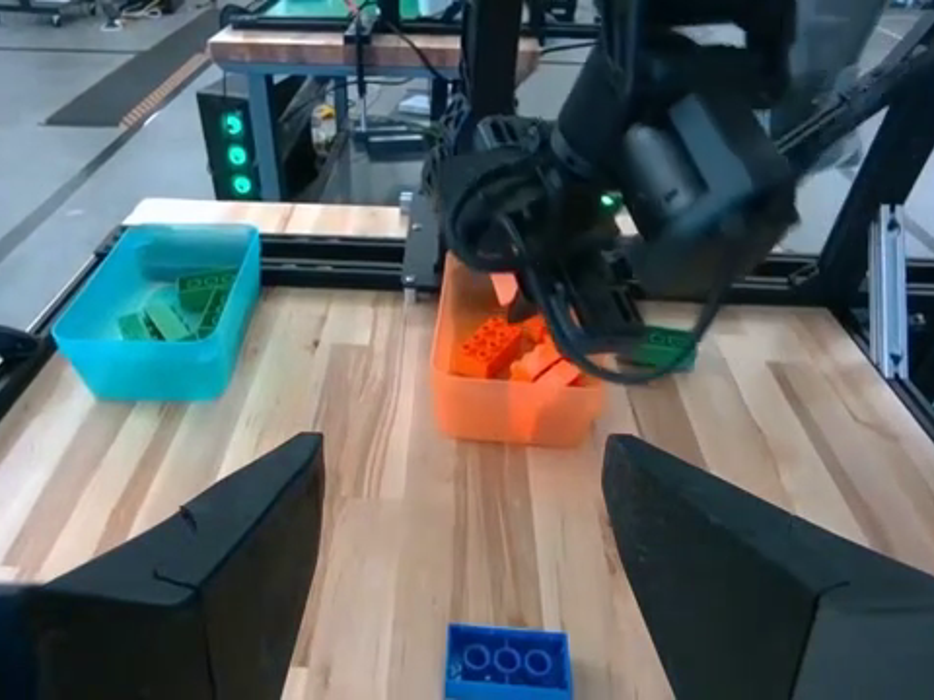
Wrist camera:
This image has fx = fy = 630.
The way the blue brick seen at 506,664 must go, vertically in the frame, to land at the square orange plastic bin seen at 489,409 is up.
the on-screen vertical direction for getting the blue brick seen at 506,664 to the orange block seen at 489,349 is up
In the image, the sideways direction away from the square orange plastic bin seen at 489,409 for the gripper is left.
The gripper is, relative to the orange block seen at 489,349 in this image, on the left.
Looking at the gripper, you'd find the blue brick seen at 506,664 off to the right in this shot.
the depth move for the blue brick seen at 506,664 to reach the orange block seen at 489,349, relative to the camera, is farther
